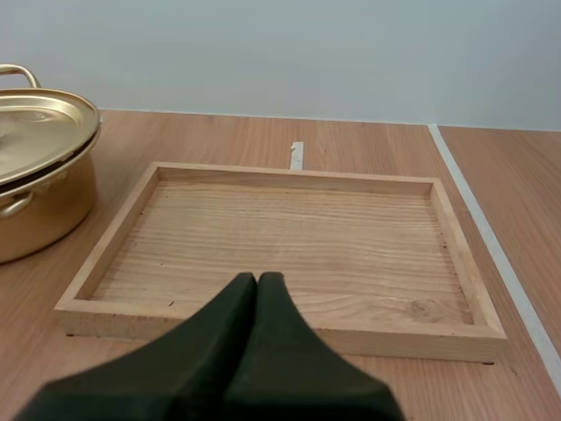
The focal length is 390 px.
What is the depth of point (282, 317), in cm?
8.6
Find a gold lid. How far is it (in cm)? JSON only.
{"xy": [39, 126], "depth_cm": 29.7}
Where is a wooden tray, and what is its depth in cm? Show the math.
Pixel: (370, 250)
Edge pixels: (94, 248), (478, 271)
Apparent span = √((478 − 94)² + (271 − 248)²) = 385 px
True span ≈ 26.0 cm
Depth = focal length × true span / apparent span = 390 × 26.0 / 385 = 26.3 cm
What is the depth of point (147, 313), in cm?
22.3
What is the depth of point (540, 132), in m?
0.478
